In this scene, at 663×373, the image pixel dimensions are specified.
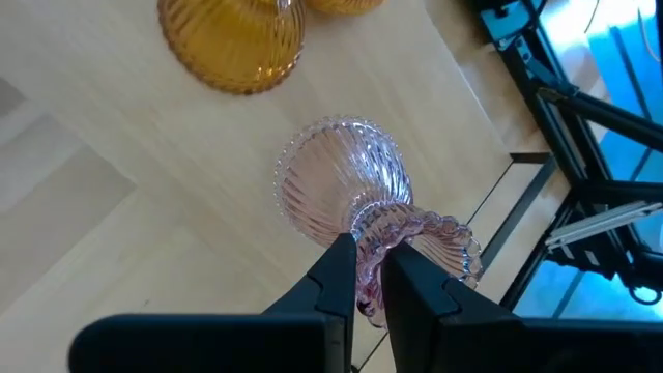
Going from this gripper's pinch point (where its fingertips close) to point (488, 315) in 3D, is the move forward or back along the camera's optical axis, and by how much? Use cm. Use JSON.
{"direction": "back", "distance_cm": 5.2}

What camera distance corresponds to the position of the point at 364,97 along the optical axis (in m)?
0.209

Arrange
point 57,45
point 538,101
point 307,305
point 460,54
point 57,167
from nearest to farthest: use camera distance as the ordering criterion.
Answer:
point 307,305 < point 57,45 < point 57,167 < point 460,54 < point 538,101

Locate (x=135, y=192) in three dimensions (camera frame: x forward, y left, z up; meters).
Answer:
(0.284, 0.170, -0.002)

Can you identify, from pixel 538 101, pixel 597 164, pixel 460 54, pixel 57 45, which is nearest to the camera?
pixel 57 45

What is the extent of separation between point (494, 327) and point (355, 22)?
7.84 inches

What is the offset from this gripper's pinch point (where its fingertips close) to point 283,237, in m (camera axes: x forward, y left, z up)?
(0.082, 0.039, -0.008)

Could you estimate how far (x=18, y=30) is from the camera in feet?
0.432

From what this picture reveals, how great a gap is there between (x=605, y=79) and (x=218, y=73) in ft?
2.226

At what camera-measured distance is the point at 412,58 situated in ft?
0.732

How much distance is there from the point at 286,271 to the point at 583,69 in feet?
1.976

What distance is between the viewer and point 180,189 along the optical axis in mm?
164

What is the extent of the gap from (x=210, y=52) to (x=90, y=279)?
235mm

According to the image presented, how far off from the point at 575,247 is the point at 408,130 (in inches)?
24.87

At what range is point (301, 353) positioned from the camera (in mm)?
36

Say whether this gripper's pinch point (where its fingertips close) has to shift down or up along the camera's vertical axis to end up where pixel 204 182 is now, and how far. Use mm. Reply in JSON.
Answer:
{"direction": "up", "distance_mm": 23}

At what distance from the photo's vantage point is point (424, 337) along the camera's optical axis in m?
0.063

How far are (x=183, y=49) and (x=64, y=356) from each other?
27.9cm

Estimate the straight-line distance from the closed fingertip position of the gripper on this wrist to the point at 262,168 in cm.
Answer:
9.3

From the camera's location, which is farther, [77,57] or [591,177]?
[591,177]

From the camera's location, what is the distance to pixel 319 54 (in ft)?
0.629

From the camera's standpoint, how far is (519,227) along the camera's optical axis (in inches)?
20.66

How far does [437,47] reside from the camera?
0.232 metres

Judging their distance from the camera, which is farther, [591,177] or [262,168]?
[591,177]

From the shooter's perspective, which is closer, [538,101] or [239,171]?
[239,171]

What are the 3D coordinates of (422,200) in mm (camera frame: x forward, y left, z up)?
(238, -62, -8)

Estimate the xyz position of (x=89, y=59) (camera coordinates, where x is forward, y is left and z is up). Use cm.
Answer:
(14.3, 10.5, 5.6)
